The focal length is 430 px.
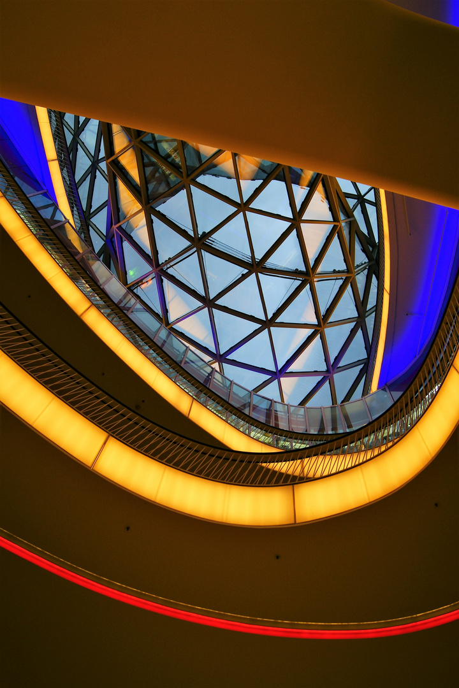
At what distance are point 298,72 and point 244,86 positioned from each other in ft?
2.08

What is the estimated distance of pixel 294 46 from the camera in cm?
480

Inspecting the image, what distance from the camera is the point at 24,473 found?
7539 mm

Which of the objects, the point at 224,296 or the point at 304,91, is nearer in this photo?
the point at 304,91

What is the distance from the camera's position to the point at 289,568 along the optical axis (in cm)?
811

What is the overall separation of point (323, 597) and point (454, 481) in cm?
323

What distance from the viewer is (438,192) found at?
495 cm

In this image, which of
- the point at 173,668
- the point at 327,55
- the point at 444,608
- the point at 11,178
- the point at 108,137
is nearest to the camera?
the point at 327,55

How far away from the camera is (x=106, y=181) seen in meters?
24.9

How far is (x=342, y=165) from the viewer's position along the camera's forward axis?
5035 millimetres

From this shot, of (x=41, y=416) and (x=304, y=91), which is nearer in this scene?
(x=304, y=91)

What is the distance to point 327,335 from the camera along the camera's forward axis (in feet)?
85.6

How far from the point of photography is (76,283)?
41.0 ft

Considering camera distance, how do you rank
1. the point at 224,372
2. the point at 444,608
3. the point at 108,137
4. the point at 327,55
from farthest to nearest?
the point at 224,372, the point at 108,137, the point at 444,608, the point at 327,55

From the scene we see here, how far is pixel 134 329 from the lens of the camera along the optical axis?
13.7 metres

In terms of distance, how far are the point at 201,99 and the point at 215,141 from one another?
0.47 m

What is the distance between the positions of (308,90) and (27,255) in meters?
9.21

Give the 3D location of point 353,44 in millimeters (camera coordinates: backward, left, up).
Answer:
(-4797, -1388, 3351)

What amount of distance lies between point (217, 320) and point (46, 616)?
810 inches

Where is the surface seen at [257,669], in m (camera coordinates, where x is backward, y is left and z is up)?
(-7.87, -0.52, -5.99)

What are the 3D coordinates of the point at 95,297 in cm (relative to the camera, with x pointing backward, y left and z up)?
(-1281, 401, 140)

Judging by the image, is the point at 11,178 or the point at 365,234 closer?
the point at 11,178

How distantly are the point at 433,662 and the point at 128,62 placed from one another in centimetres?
1020
